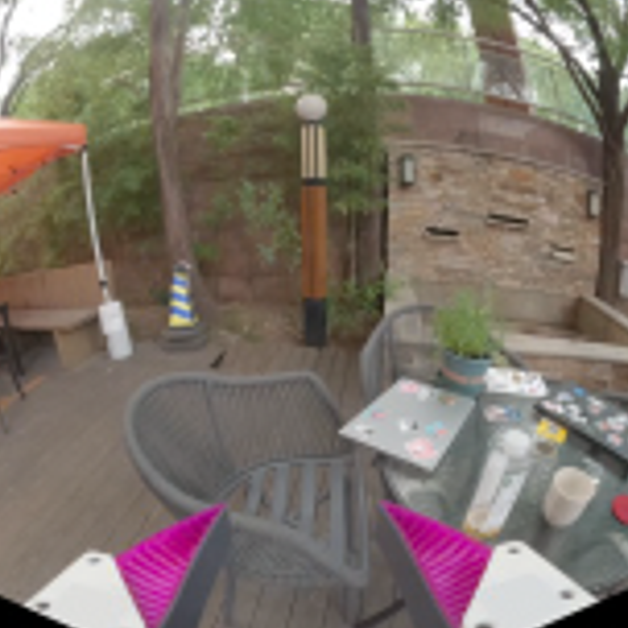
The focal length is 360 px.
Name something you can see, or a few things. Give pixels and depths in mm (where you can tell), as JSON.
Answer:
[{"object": "grey slatted chair", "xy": [258, 452], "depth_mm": 1080}, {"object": "light cup", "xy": [576, 497]}, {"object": "pale upright bottle", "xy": [506, 477], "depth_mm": 458}, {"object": "stone wall", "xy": [497, 229], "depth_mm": 3332}, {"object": "small table", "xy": [456, 477], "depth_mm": 631}]

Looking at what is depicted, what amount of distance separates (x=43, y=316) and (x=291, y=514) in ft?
10.510

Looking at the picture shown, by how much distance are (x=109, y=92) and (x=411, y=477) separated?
403.9 cm

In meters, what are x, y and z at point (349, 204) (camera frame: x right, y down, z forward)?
(0.295, -0.934, 2.956)

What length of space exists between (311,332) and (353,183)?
1.316 metres

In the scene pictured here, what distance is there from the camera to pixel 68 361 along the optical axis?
270.6cm

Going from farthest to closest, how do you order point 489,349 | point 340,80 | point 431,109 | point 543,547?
point 431,109, point 340,80, point 489,349, point 543,547

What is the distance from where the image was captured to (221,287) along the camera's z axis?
3.878 m

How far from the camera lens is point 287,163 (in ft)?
10.039

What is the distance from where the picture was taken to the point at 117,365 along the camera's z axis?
2.864 metres

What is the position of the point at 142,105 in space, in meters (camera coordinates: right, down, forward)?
(-1.591, -2.071, 2.715)

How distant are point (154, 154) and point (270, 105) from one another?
1130 mm

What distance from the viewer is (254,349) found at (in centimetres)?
319.9

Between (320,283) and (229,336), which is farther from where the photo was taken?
(229,336)

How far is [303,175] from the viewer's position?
2.645 meters

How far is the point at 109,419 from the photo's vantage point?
6.787 ft

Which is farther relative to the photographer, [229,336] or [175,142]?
[229,336]

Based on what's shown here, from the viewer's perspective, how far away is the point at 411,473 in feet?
2.138
